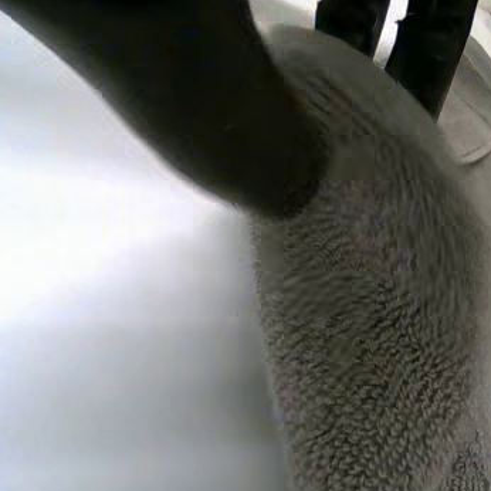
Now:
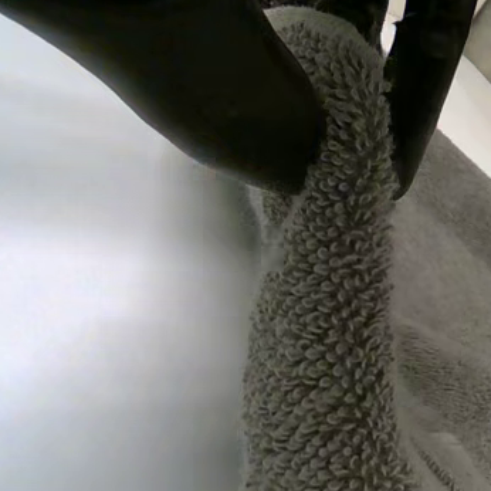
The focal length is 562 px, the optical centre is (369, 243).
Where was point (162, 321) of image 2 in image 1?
[204, 258]
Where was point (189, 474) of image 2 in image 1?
[238, 426]
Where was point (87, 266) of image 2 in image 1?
[120, 196]
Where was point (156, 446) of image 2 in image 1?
[200, 393]
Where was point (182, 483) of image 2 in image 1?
[230, 435]
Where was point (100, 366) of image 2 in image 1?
[135, 303]
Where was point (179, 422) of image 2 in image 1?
[225, 367]
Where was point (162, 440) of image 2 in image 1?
[207, 387]
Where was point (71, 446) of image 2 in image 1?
[104, 388]
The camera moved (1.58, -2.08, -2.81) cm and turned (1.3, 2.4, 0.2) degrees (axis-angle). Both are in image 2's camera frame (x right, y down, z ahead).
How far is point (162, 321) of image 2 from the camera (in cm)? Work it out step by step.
Match in image 1: (204, 258)
Lens distortion: small
Corrected for the turn = (204, 258) rotated by (-1.3, -2.4, -0.2) degrees = (178, 272)
Disparity in y = 272 - 321 = -49 px
Pixels from centre = 272 - 243 = 29 px
Depth = (focal length × move down - pixels from centre × move ahead) / disparity = (562 × (-2.08) - 29 × (-2.81)) / (-49) = (-1168.96 - (-81.49)) / (-49) = -1087.47 / (-49) = 22.2 cm
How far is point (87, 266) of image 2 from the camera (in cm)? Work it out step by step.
Match in image 1: (120, 196)
Lens distortion: small
Corrected for the turn = (120, 196) rotated by (-1.3, -2.4, -0.2) degrees = (92, 209)
Disparity in y = 209 - 266 = -57 px
Pixels from centre = 209 - 243 = -34 px
Depth = (focal length × move down - pixels from centre × move ahead) / disparity = (562 × (-2.08) - (-34) × (-2.81)) / (-57) = (-1168.96 - 95.54) / (-57) = -1264.5 / (-57) = 22.2 cm
